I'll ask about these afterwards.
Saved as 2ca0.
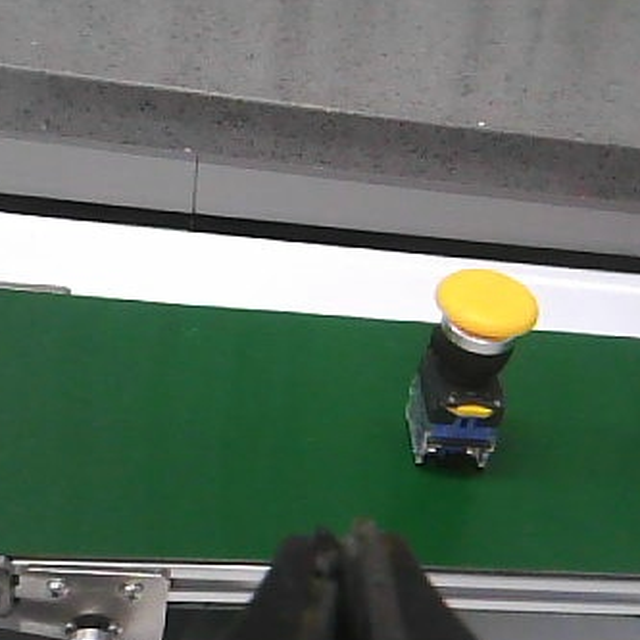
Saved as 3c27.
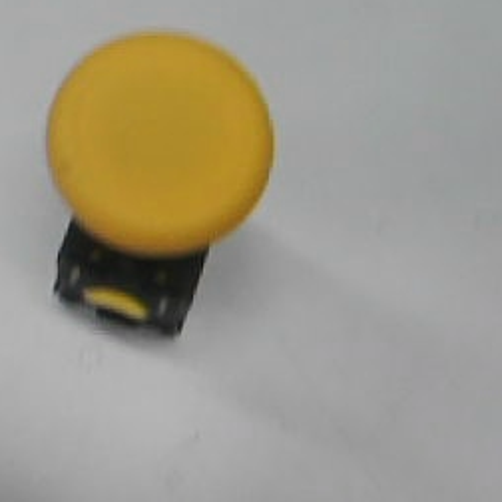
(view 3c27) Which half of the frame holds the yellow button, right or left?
Left

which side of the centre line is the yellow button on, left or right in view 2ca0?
Right

